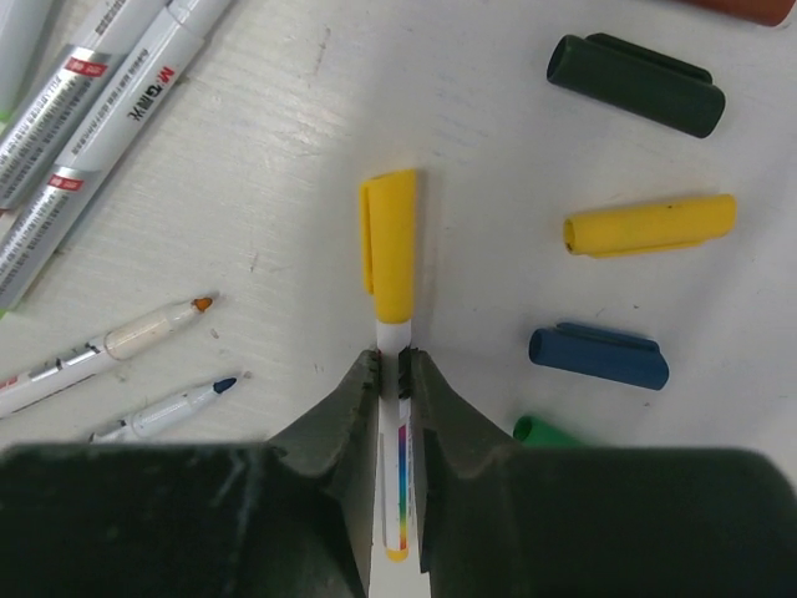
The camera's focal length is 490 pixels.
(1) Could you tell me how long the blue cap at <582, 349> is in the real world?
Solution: Around 41 millimeters, longest side.
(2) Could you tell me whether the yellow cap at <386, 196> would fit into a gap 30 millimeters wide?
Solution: yep
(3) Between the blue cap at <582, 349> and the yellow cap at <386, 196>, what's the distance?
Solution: ~73 millimeters
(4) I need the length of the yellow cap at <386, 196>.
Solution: It's about 41 millimeters long.
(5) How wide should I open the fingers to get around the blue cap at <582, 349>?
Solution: 14 millimeters wide.
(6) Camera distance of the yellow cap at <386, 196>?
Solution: The camera is 120 millimeters from the yellow cap at <386, 196>.
